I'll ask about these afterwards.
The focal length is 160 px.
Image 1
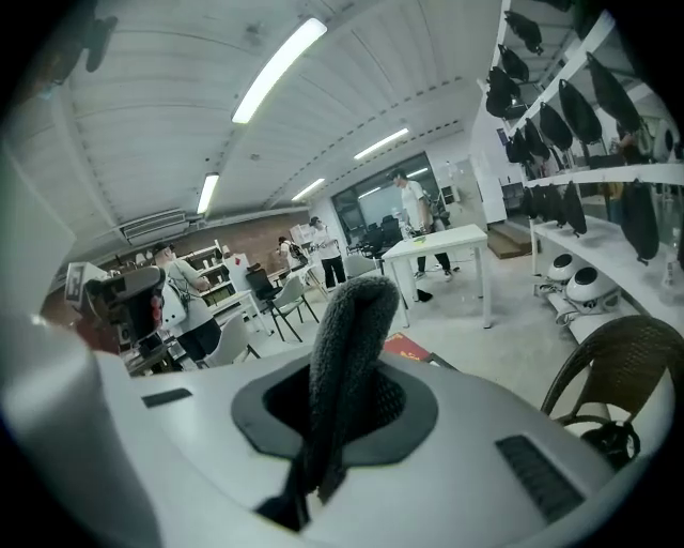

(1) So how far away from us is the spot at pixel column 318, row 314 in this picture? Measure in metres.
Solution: 2.545
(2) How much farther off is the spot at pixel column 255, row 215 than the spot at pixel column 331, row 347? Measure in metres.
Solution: 4.192
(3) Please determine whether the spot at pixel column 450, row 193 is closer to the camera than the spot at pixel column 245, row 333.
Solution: No
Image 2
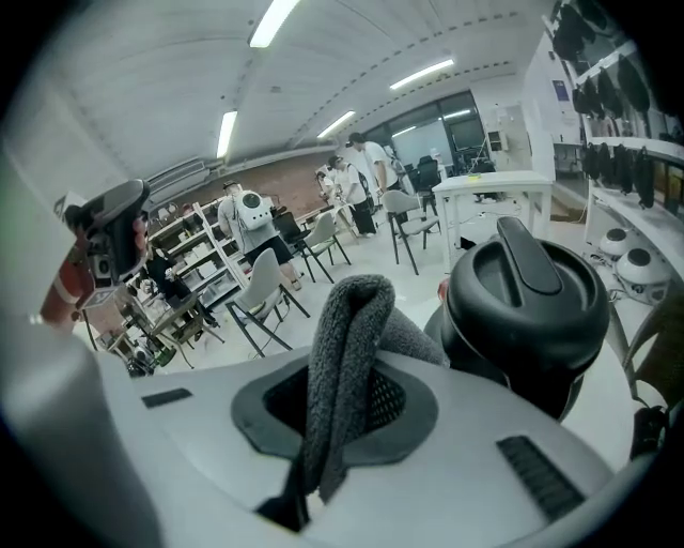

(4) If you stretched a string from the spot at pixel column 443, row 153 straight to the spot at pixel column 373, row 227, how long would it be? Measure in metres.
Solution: 3.142
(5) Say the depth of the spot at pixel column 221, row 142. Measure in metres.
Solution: 1.796
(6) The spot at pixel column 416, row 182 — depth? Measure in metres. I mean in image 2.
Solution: 3.682
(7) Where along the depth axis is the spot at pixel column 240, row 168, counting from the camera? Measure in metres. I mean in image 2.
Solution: 3.193
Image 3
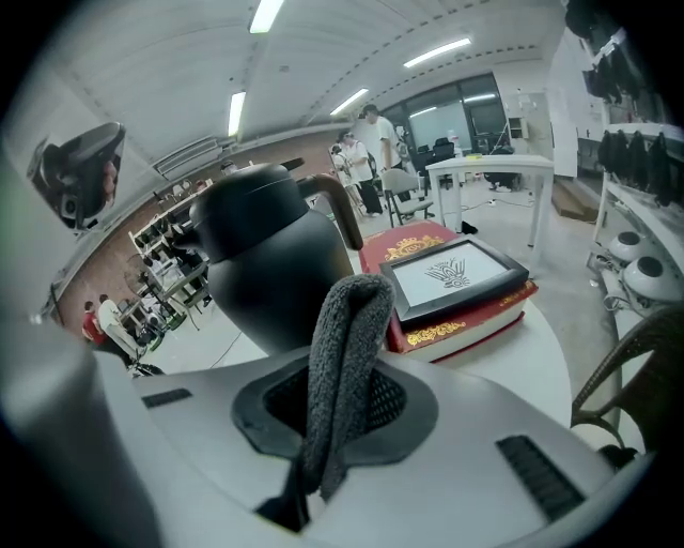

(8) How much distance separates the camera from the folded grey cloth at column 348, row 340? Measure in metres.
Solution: 0.072
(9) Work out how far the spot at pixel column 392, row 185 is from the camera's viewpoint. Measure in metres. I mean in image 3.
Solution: 1.505
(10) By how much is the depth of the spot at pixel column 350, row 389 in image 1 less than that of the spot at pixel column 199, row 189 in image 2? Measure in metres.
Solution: 2.739
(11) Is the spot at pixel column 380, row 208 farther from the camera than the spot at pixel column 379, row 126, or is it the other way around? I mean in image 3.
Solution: spot at pixel column 380, row 208
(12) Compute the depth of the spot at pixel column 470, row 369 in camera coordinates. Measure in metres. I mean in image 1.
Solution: 0.793
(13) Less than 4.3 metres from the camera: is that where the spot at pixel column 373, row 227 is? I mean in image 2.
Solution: Yes
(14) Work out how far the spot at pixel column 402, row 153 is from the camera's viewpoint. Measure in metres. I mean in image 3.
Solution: 1.696
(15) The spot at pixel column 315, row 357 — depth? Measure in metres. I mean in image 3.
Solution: 0.071
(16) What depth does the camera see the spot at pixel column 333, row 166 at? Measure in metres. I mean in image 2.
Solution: 2.467
